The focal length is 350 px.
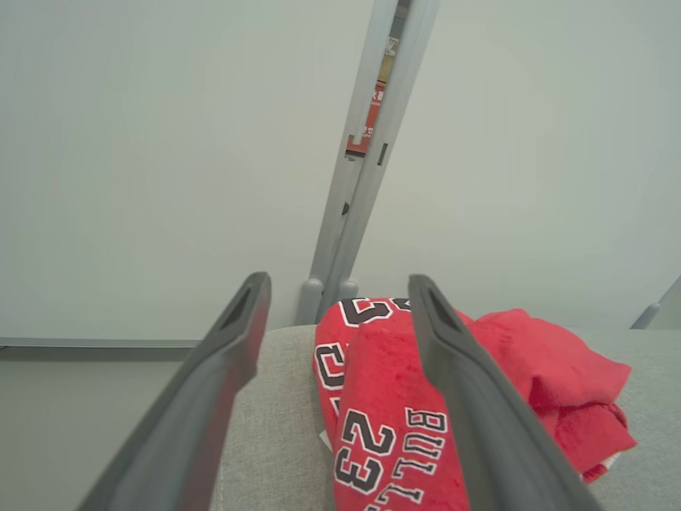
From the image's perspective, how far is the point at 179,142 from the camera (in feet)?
1.539

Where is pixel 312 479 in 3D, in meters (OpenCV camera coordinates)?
(-0.019, 0.153, 0.235)

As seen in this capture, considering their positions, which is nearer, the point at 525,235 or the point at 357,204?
the point at 357,204

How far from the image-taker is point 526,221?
0.695 metres

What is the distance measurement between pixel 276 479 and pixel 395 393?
110 millimetres

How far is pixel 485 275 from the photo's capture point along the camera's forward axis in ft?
2.455

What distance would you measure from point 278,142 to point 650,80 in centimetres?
65.1

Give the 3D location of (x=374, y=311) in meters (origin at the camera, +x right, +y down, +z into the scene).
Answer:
(0.028, 0.046, 0.287)

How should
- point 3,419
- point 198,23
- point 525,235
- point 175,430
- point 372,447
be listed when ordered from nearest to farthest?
1. point 175,430
2. point 372,447
3. point 198,23
4. point 3,419
5. point 525,235

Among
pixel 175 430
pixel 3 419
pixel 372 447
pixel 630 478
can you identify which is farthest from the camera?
pixel 3 419

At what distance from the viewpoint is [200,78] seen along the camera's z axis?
1.431ft

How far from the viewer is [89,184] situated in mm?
465

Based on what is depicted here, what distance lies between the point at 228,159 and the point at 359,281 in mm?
330

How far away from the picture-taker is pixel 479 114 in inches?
21.87

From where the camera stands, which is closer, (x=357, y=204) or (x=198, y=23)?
(x=198, y=23)

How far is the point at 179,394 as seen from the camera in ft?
0.218

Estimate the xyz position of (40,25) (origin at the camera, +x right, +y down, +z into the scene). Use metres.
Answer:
(-0.341, -0.262, 0.362)

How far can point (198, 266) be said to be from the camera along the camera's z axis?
1.889 ft

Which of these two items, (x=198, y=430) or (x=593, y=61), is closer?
(x=198, y=430)

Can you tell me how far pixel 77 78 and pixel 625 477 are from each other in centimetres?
68.6

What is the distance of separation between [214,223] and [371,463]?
45.3 centimetres

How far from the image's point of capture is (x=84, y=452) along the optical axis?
505 mm

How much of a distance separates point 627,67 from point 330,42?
505 millimetres
